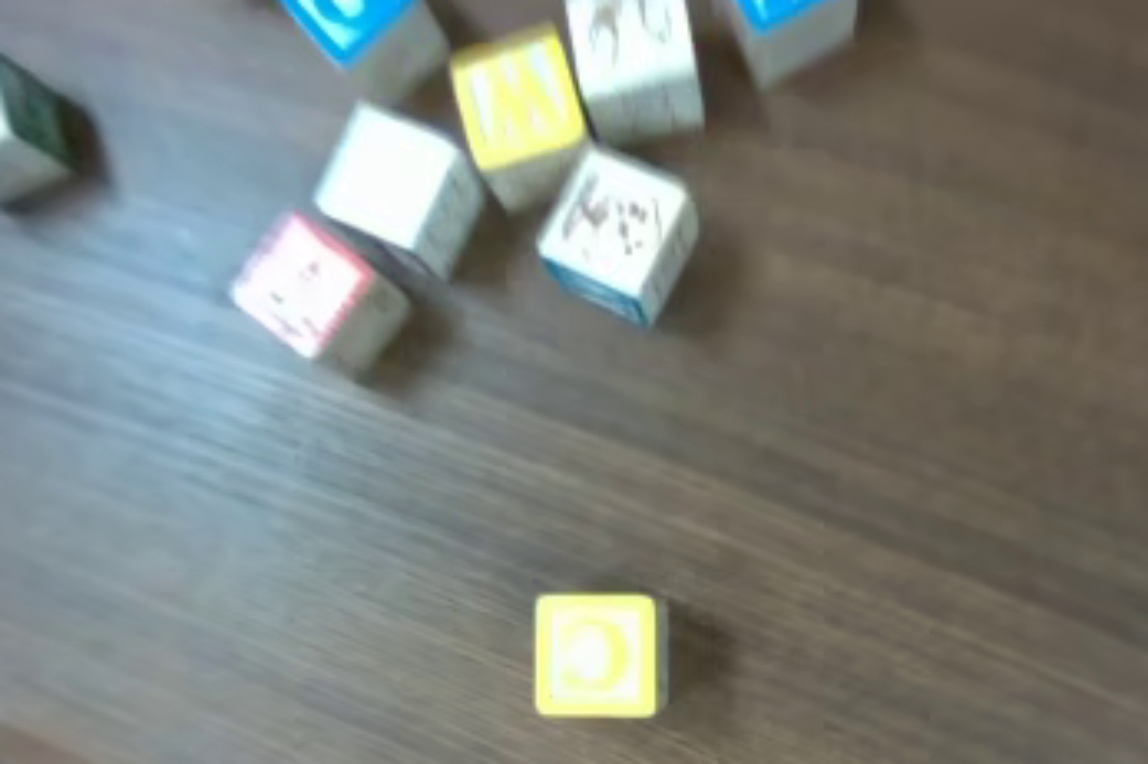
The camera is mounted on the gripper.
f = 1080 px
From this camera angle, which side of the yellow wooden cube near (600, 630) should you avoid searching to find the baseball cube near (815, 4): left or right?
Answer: left
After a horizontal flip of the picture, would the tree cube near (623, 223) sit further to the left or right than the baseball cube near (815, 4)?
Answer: right
